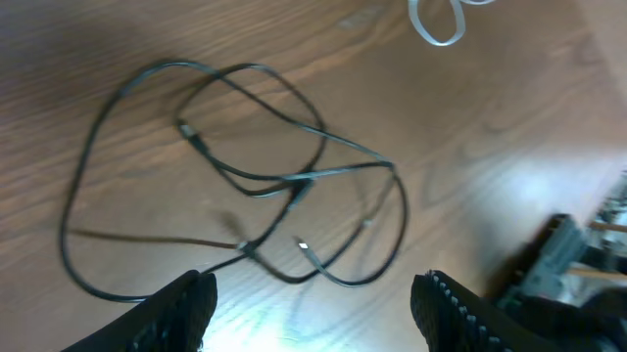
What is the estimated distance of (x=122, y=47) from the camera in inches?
12.21

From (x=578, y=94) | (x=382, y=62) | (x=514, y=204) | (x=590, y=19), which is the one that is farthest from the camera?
(x=590, y=19)

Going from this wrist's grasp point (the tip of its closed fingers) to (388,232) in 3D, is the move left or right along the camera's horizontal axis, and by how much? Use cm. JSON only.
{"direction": "right", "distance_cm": 9.2}

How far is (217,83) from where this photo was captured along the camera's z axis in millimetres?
341

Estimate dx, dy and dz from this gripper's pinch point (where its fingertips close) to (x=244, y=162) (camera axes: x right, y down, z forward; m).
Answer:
(-0.076, -0.048, 0.247)

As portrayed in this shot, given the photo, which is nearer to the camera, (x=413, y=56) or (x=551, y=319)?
(x=551, y=319)

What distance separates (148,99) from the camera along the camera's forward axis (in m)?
0.313

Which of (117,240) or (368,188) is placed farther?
(368,188)

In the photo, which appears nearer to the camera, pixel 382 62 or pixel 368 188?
pixel 368 188

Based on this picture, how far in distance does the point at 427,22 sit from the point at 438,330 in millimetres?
489

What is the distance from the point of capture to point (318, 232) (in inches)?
14.37

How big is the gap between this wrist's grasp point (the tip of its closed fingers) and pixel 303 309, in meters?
0.276

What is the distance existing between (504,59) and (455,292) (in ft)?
1.878

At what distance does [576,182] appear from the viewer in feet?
1.843

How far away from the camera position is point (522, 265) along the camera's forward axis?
47.6cm

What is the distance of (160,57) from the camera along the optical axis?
12.67 inches

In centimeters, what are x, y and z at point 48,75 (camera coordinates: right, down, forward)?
(-24.1, -9.1, 28.4)

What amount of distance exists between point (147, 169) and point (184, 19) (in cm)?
16.5

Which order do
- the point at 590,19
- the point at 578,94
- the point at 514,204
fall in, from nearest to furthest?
1. the point at 514,204
2. the point at 578,94
3. the point at 590,19

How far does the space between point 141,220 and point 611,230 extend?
0.747 meters

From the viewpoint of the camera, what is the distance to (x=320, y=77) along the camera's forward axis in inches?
15.36

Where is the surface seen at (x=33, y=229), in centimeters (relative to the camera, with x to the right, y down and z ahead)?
(-24.0, 4.5, 26.7)

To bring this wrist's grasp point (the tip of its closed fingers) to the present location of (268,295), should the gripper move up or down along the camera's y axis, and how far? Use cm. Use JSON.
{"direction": "down", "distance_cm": 9.3}

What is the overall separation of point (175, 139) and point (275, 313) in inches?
8.18

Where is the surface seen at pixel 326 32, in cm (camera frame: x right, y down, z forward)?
(1.4, -18.1, 40.1)

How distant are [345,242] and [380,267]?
58 mm

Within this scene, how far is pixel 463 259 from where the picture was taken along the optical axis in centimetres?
44.1
